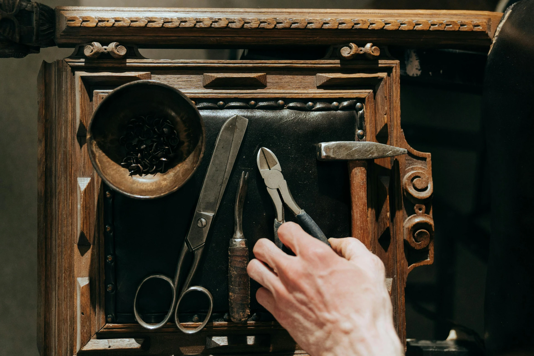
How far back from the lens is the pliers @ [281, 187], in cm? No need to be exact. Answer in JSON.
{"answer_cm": 47}

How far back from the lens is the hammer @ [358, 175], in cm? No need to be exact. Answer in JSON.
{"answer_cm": 47}

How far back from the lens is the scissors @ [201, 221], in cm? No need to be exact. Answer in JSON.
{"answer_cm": 46}

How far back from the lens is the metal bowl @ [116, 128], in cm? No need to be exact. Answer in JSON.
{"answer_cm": 44}

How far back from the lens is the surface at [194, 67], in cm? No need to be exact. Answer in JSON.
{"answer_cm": 47}

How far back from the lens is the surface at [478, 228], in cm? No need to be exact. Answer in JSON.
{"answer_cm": 59}

